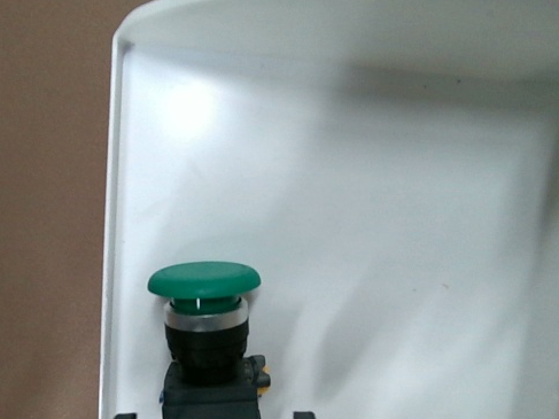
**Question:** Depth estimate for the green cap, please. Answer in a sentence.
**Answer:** It's about 0.159 metres away.

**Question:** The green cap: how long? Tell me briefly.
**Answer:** Roughly 0.040 metres at its longest.

